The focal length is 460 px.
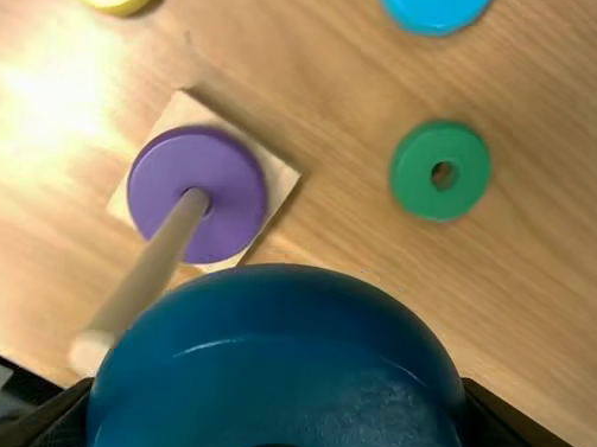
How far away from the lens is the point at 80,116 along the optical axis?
0.268 meters

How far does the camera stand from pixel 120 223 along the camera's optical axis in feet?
0.952

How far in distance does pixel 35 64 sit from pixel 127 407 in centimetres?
25.5

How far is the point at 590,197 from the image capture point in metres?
0.299

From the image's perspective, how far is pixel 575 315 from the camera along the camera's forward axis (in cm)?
32.6

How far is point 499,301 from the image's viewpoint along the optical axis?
32.0 cm

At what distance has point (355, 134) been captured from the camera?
0.916ft

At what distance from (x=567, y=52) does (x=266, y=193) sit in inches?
7.48

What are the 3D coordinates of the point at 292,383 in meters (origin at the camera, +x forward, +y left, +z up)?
(0.068, 0.001, -0.024)

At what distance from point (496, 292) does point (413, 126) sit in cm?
13.0

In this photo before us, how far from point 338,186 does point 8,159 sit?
20.4cm

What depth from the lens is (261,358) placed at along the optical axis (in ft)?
0.218

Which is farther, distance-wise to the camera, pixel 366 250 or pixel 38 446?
pixel 366 250

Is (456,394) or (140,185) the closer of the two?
(456,394)

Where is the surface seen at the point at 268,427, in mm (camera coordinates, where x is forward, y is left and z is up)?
(71, 5, -32)

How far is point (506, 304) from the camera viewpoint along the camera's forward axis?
32.1 cm

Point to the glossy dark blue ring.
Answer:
(279, 365)

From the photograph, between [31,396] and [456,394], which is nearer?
[456,394]
